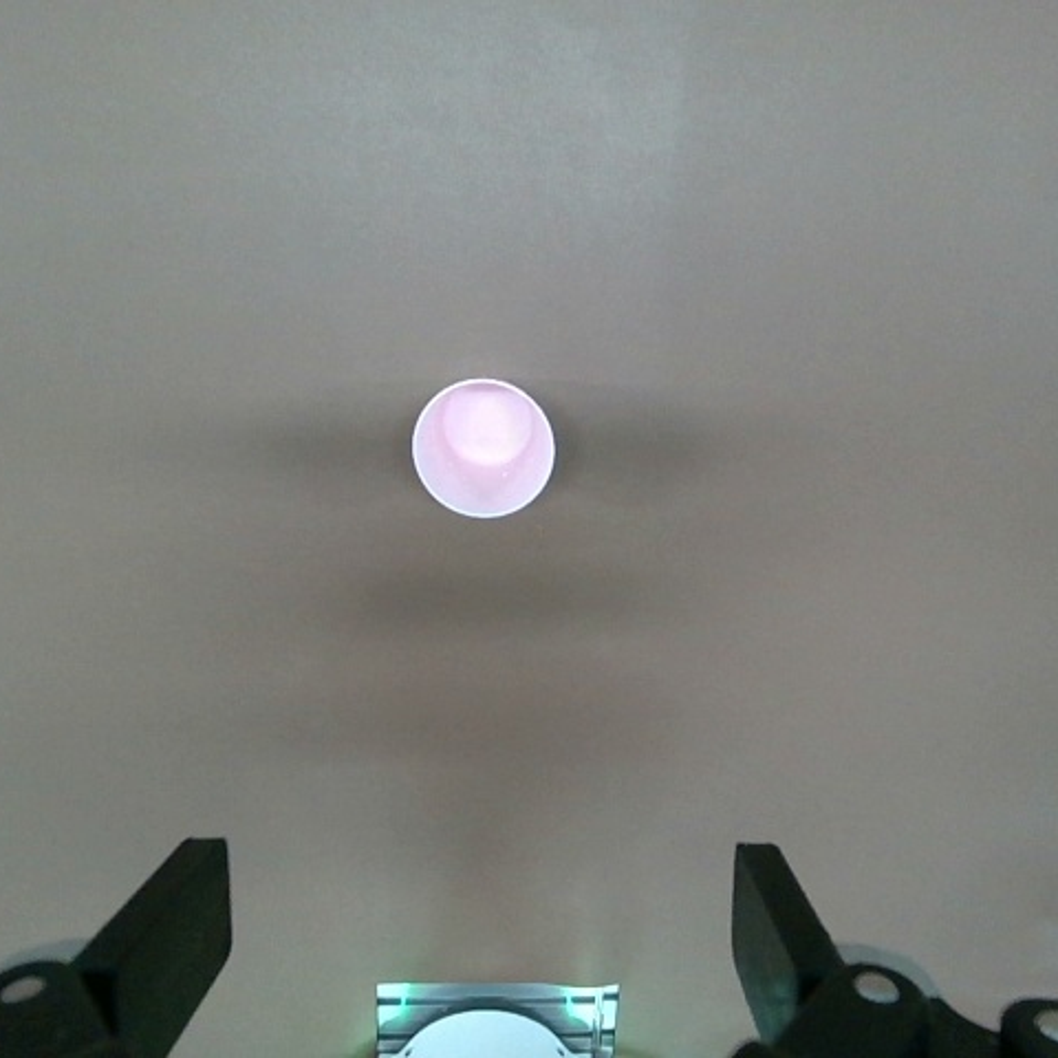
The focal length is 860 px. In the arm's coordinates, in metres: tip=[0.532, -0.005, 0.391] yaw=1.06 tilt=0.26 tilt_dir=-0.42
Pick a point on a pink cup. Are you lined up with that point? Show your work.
Pink cup: at (486, 446)
Spot straight below the gripper: (505, 425)
Gap right in the picture ≈ -0.012 m
Gap up in the picture ≈ -0.013 m
Picture right, in the arm's axes = (cos(yaw), sin(yaw)) = (cos(1.06), sin(1.06)) = (0.489, 0.872)
Picture up, in the arm's axes = (-sin(yaw), cos(yaw)) = (-0.872, 0.489)
Move = gap right × picture right + gap up × picture up = -0.012 × (0.489, 0.872) + (-0.013) × (-0.872, 0.489) = (0.005, -0.017) m
Goal = tip + move = (0.532, -0.005) + (0.005, -0.017) = (0.537, -0.022) m
Length of the move = √(0.005² + (-0.017)²) = 0.018 m
Lined up (within 0.02 m)? 0.018 < 0.02, so yes
